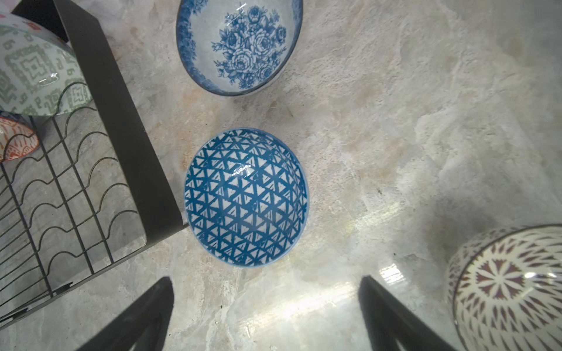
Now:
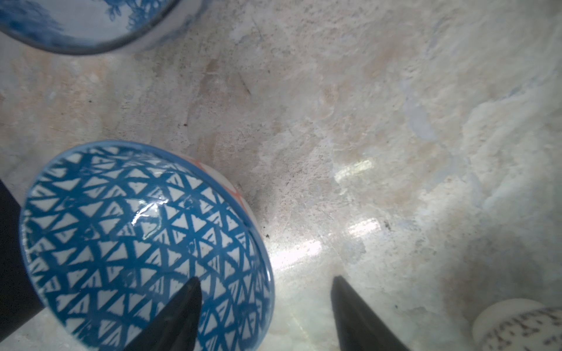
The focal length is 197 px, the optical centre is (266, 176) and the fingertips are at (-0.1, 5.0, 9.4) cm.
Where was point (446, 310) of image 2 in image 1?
[432, 256]
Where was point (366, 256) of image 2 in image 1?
[367, 214]
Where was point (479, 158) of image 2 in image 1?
[428, 146]
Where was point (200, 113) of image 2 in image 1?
[265, 128]
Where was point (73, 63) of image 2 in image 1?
[201, 106]
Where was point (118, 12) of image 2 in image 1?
[234, 81]
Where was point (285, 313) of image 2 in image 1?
[315, 262]
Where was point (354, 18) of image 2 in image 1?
[346, 79]
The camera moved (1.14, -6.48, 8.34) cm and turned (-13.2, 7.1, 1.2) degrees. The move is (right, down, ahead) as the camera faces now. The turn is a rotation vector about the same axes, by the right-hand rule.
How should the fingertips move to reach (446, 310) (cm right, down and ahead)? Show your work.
Match in image 1: (432, 256)
Lens distortion: small
Without the rotation = (432, 256) rotated by (13.2, -7.1, -1.2) degrees = (387, 200)
Disparity in y = 200 - 310 = -110 px
Pixels from centre = 200 - 176 = 24 px
Depth = (focal length * move down - pixels from centre * move ahead) / disparity = (197 * (-6.48) - 24 * 8.34) / (-110) = (-1276.56 - 200.16) / (-110) = -1476.72 / (-110) = 13.4 cm
Right of the camera: about 12.4 cm
Down from the camera: about 8.5 cm
From the fingertips = (right, down, depth) - fingertips = (12.4, 8.5, 13.4) - (-0.1, 5.0, 9.4) = (12.5, 3.5, 4.0) cm
Between the fingers? no
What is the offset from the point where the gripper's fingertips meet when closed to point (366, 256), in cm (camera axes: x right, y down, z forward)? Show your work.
Match in image 1: (367, 214)
Lens distortion: small
Without the rotation = (367, 214) rotated by (13.2, -7.1, -1.2) degrees = (337, 166)
Disparity in y = 166 - 256 = -90 px
Pixels from centre = 166 - 176 = -10 px
Depth = (focal length * move down - pixels from centre * move ahead) / disparity = (197 * (-6.48) - (-10) * 8.34) / (-90) = (-1276.56 - (-83.4)) / (-90) = -1193.16 / (-90) = 13.3 cm
Right of the camera: about 6.8 cm
Down from the camera: about 5.1 cm
From the fingertips = (right, down, depth) - fingertips = (6.8, 5.1, 13.3) - (-0.1, 5.0, 9.4) = (6.9, 0.1, 3.9) cm
Between the fingers? no
